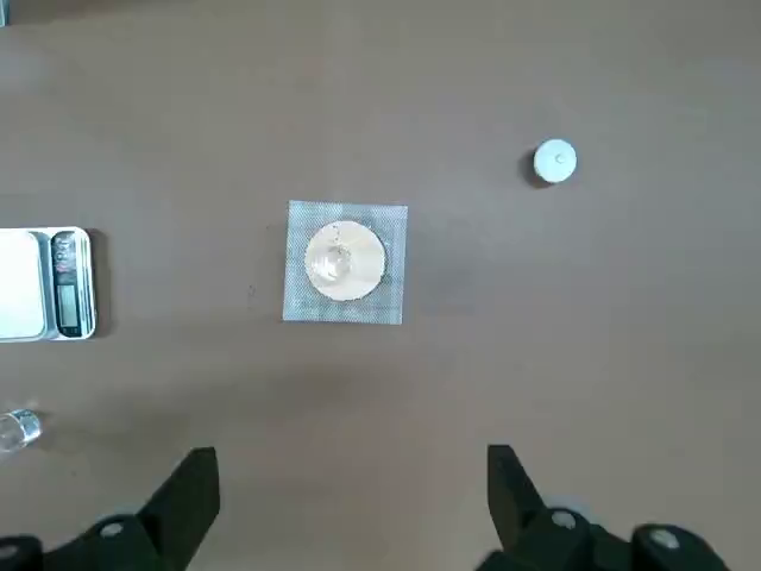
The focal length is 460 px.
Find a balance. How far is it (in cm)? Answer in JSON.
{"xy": [42, 286], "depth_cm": 58.5}
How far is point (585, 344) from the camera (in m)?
0.60
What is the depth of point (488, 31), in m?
0.58
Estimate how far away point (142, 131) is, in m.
0.60
